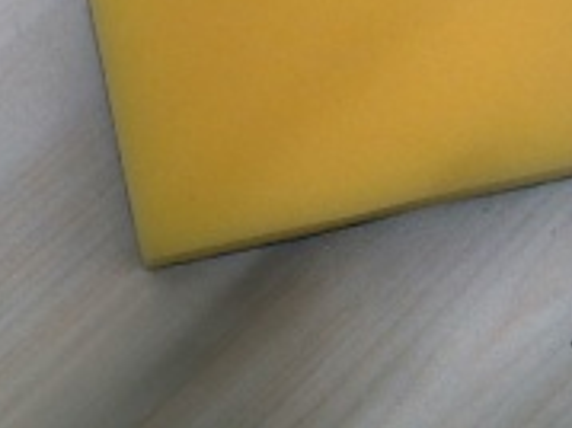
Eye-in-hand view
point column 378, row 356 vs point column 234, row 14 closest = Point column 234, row 14.
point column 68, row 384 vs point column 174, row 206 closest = Point column 174, row 206.
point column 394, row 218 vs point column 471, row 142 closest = Point column 471, row 142.
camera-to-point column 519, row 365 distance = 15.9 cm.
